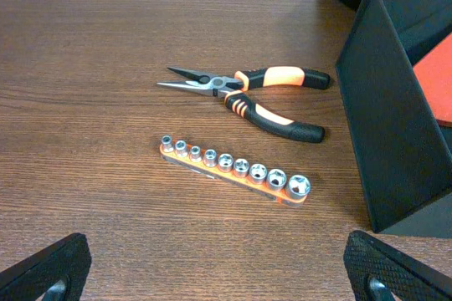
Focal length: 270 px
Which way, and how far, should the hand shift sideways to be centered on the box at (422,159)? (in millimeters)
107 mm to the right
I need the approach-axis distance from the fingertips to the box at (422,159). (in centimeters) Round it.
5 cm
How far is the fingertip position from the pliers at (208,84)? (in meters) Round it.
0.19 m
